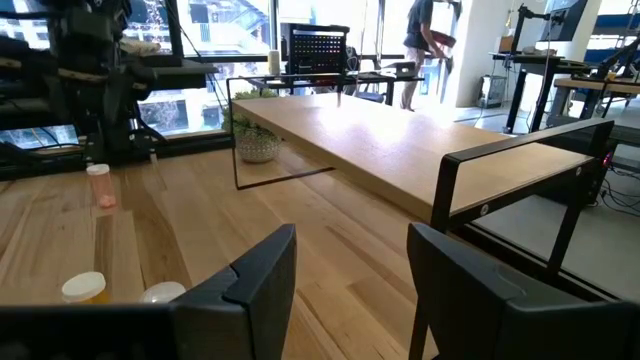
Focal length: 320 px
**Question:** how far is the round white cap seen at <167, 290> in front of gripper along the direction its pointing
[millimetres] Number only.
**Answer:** 104

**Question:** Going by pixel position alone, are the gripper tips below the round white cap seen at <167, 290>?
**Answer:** no

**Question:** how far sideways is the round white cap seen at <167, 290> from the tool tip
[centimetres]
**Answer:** left: 13.2

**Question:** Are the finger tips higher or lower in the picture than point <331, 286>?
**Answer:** higher

